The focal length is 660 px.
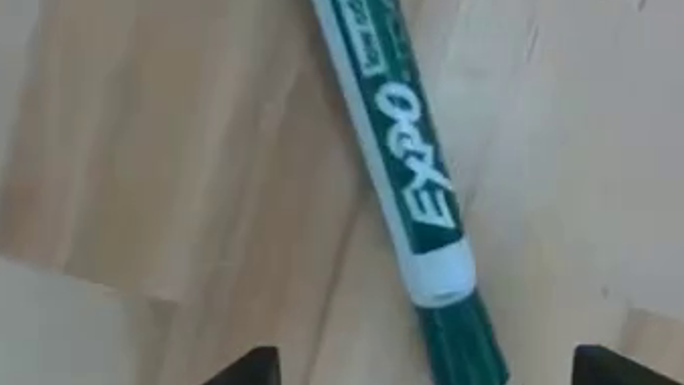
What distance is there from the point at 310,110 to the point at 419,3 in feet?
0.12

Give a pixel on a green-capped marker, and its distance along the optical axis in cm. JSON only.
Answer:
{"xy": [393, 110], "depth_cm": 13.8}

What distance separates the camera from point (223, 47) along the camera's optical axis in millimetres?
149

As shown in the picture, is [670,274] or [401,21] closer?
[401,21]

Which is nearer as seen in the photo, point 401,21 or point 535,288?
point 401,21

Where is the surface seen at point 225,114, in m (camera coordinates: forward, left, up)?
(0.150, 0.026, 0.017)

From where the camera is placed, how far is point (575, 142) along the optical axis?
0.16m

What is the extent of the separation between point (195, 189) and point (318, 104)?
34mm

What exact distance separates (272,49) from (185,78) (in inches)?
0.80

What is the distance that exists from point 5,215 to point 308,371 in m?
0.08

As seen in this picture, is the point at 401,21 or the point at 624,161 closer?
the point at 401,21

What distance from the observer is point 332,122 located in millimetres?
153

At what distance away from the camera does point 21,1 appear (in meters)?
0.14

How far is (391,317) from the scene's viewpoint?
15.8 cm

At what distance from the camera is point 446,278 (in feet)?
0.47

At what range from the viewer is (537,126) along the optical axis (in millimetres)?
159

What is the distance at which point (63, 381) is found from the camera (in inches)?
5.92

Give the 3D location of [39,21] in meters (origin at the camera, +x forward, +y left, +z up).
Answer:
(0.144, 0.064, 0.036)
